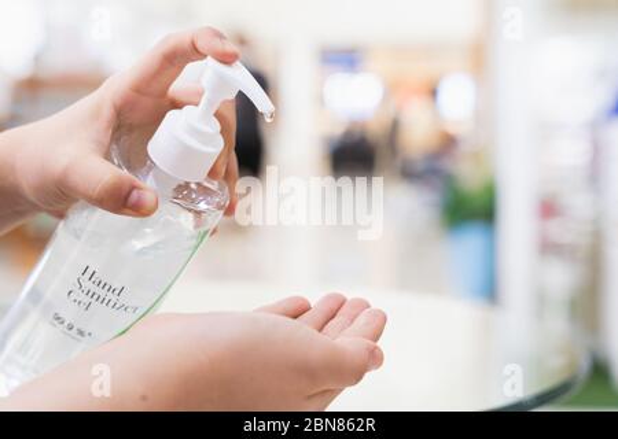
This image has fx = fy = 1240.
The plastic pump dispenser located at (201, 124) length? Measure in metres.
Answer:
0.063 metres end to end.
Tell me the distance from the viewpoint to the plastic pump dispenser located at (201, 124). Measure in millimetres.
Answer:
Maybe 536 millimetres.
